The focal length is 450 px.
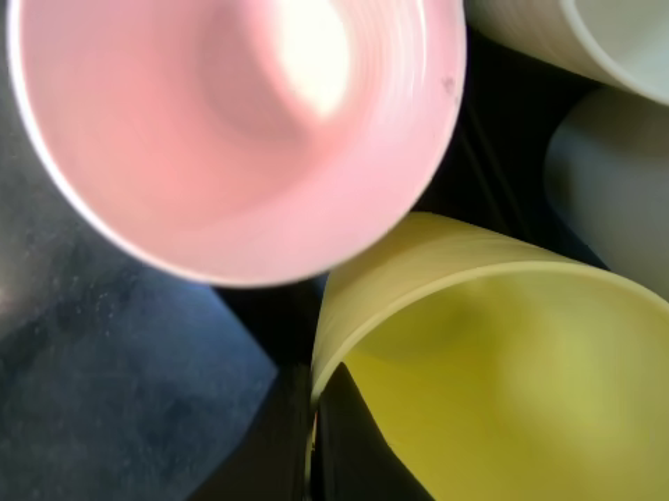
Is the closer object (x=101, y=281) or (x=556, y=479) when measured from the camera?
(x=556, y=479)

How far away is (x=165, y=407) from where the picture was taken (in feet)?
0.669

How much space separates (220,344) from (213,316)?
0.047ft

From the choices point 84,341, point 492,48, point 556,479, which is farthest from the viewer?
point 84,341

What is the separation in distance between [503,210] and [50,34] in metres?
0.163

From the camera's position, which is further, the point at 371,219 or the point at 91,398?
the point at 91,398

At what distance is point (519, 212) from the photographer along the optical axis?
0.186 metres

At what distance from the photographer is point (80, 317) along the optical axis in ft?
0.598

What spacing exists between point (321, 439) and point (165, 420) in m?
0.165

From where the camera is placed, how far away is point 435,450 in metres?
0.128

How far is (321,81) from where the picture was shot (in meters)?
0.145

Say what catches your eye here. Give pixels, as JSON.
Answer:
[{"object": "pink cup", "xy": [236, 125]}, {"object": "yellow cup", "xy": [521, 376]}]

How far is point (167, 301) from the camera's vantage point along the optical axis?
0.183 m

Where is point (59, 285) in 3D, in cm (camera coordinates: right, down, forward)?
(-11.4, 1.5, 17.6)

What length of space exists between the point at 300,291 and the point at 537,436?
98 millimetres

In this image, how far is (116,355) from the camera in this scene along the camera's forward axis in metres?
0.191

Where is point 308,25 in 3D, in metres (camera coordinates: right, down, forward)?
(-0.008, -0.070, 0.141)

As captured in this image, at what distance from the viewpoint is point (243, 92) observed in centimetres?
14.4
